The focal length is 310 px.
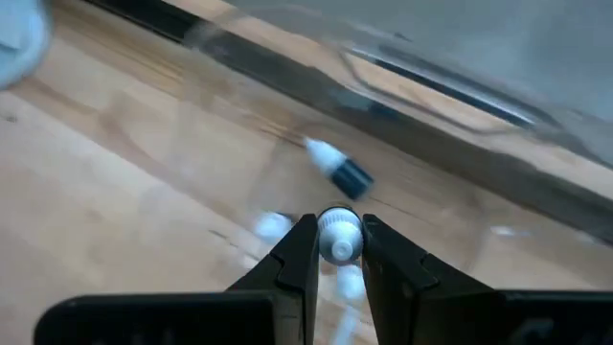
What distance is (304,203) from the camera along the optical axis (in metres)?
0.21

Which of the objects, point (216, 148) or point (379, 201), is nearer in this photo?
point (379, 201)

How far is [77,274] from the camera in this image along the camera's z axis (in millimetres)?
224

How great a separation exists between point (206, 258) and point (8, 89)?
0.22m

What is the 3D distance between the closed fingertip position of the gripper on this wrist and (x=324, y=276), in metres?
0.10

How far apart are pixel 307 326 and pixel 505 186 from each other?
0.17 m

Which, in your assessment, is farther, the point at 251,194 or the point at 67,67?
the point at 67,67

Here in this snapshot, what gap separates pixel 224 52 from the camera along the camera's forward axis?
0.749 feet

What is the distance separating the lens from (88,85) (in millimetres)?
243

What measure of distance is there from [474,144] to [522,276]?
84mm

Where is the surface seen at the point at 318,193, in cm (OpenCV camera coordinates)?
(0.6, 1.3, 20.7)

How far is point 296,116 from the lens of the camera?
216 millimetres

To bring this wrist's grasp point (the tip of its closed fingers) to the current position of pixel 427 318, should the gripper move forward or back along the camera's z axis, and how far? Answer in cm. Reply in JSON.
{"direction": "back", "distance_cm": 5.5}

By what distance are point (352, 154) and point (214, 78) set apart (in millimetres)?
117

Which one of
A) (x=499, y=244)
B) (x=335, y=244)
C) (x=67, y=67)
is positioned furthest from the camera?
(x=67, y=67)

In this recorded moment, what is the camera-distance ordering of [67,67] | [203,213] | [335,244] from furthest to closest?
[67,67], [203,213], [335,244]

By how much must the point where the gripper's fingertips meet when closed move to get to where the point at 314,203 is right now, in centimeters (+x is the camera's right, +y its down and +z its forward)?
(-0.7, 0.1, 9.7)

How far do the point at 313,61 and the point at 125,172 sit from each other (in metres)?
0.16

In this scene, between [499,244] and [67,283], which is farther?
[67,283]

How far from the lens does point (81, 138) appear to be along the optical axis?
238 millimetres

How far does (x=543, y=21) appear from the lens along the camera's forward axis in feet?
0.66

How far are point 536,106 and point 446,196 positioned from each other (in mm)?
81

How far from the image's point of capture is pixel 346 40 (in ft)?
0.71

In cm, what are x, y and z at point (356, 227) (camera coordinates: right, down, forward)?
(1.5, 1.7, 9.9)

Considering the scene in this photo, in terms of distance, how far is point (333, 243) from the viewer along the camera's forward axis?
0.10 m

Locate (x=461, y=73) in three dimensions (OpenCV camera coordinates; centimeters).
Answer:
(10.1, -6.6, 20.4)

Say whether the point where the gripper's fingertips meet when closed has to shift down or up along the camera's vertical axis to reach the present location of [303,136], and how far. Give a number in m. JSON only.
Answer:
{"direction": "up", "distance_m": 0.044}
